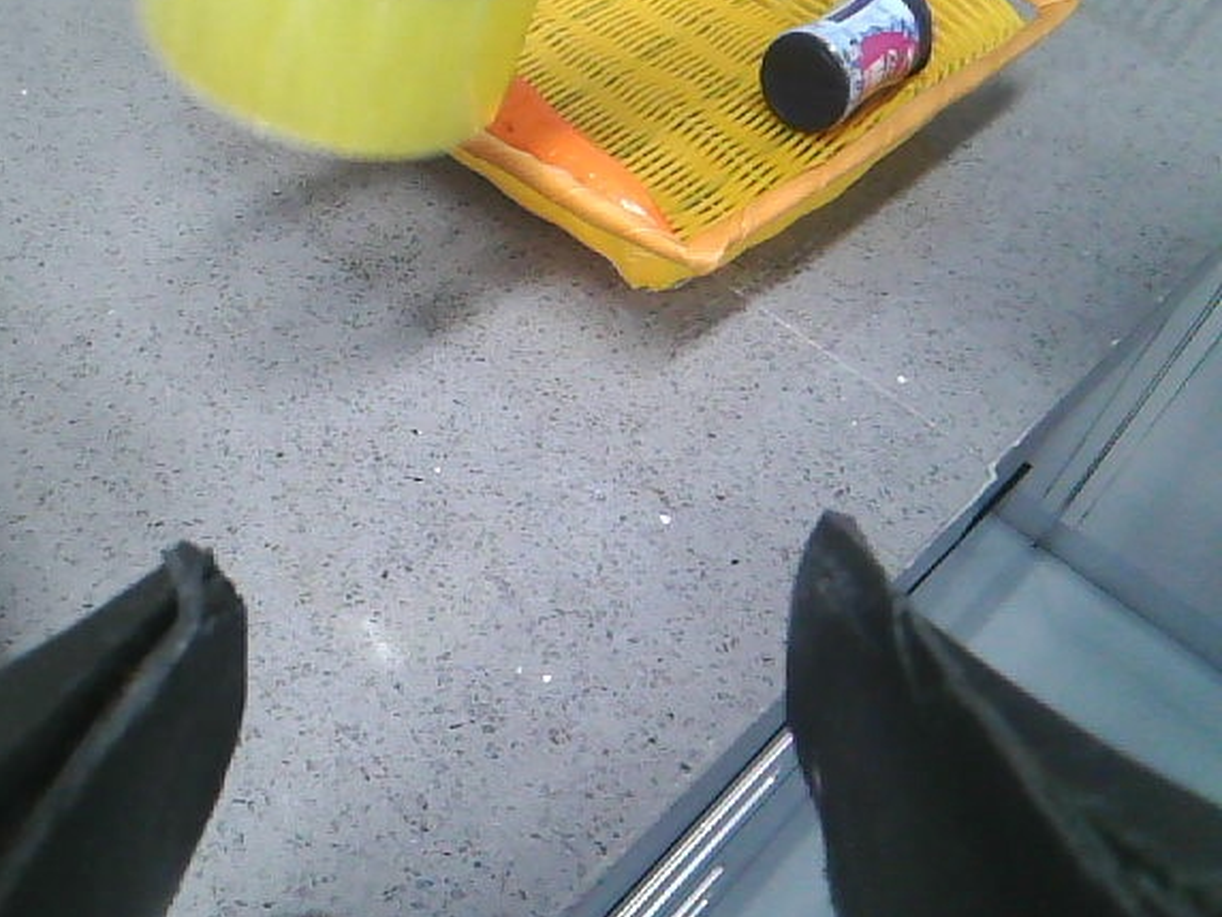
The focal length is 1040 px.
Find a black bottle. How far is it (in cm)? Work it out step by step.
Pixel: (844, 56)
Opposite edges: (769, 104), (931, 7)
Size in pixels = sqrt((931 - 769)^2 + (104 - 7)^2) = 189 px
Actual size: about 8.7 cm
Distance = focal length * actual size / size in pixels = 1040 * 8.7 / 189 = 47.9 cm
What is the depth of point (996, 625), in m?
1.302
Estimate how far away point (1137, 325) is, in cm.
43.3
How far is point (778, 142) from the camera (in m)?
0.492
